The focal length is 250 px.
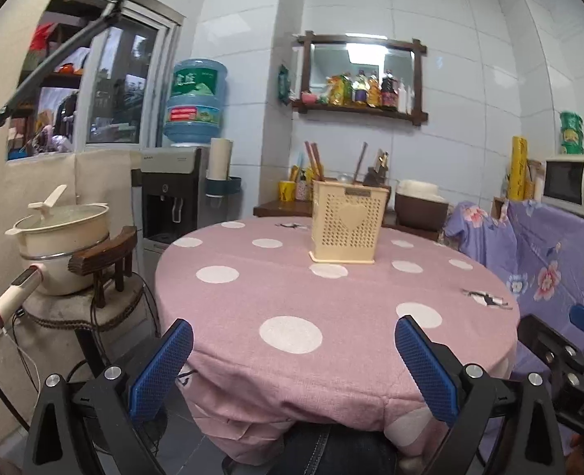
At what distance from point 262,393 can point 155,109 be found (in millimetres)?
1312

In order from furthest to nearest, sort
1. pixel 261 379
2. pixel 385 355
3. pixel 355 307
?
pixel 355 307 > pixel 385 355 > pixel 261 379

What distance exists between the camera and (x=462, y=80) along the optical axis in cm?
104.6

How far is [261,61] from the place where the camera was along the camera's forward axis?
99.4 centimetres

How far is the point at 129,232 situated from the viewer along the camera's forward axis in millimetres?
535

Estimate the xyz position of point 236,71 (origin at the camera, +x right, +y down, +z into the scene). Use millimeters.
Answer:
(-276, -830, 1037)

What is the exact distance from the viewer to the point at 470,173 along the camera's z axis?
119.0cm

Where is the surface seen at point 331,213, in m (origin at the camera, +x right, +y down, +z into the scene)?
(0.075, -0.046, 0.472)

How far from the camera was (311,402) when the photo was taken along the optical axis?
7.30 inches

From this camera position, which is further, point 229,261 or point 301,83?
point 301,83

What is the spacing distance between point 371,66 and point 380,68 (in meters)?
0.058

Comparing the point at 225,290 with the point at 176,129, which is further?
the point at 176,129

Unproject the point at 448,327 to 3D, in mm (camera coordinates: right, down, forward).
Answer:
(217, 122, 285)

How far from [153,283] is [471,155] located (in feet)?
6.201

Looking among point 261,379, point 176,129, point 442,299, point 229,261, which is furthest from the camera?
point 176,129

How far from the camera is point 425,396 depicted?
7.2 cm

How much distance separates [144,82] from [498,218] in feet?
6.816

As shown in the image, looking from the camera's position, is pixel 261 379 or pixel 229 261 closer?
pixel 261 379

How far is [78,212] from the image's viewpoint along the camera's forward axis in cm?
54.3

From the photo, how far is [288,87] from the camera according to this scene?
112.3 cm

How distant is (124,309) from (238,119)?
3.175 feet

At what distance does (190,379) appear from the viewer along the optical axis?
0.249 meters

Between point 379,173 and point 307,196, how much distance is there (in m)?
0.415
